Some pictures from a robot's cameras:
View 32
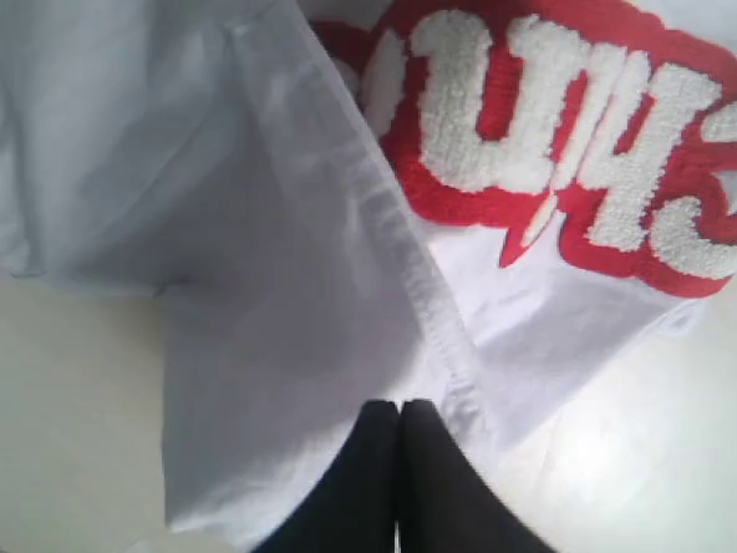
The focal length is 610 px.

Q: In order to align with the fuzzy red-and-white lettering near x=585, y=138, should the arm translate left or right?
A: Right
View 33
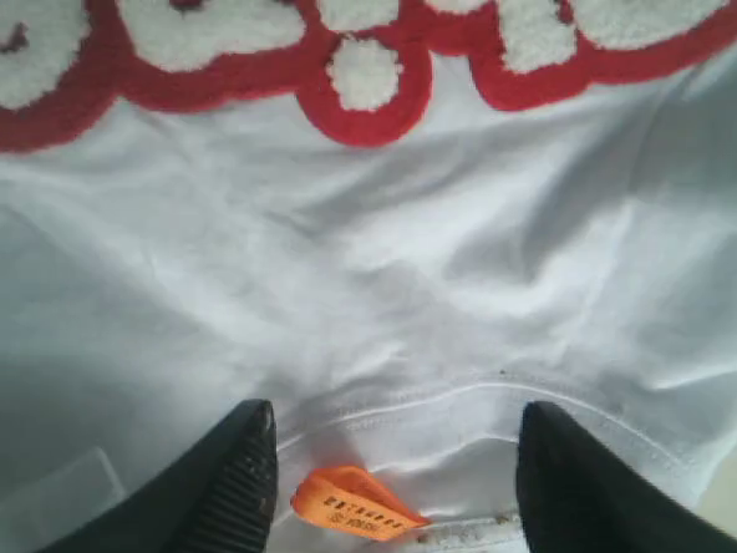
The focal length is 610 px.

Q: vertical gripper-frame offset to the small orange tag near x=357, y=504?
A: Down by 0.048 m
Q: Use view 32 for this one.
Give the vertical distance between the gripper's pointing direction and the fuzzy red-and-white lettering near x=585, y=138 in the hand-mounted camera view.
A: Up by 0.045 m
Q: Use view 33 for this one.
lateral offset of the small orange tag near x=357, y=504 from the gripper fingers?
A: Left by 0.010 m
